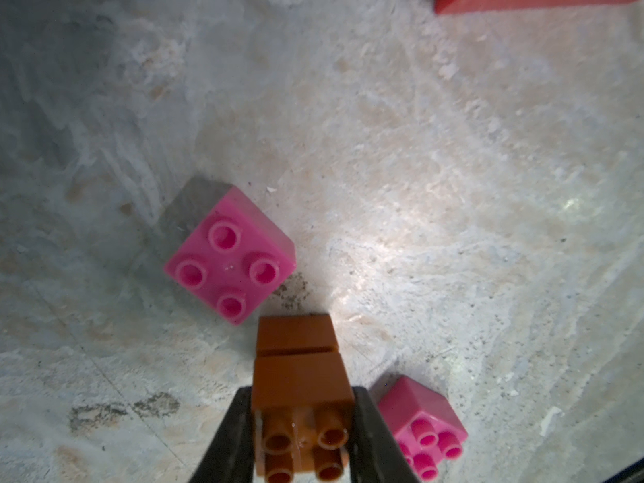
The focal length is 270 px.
**Question:** How far off is the pink brick at (229, 267) from whoever took this picture, in m? Number only.
**Answer:** 0.09

**Question:** Pixel (341, 427) is how far from the camera, in m? Number only.
**Answer:** 0.08

**Question:** Estimate how far from the lens the orange bricks at (297, 359) is. Use m. Number only.
**Answer:** 0.09

**Question:** Please tell me whether pixel (542, 215) or pixel (396, 20) is farther from the camera.
**Answer:** pixel (542, 215)

**Question:** Where along the depth axis is pixel (411, 226), counting from the camera, in m? Number only.
**Answer:** 0.11

**Question:** Depth reading at pixel (442, 177), in m? Number only.
**Answer:** 0.10

**Question:** What is the true 3D distance from the pink brick at (229, 267) to the orange bricks at (297, 359), in m? Number only.
**Answer:** 0.04

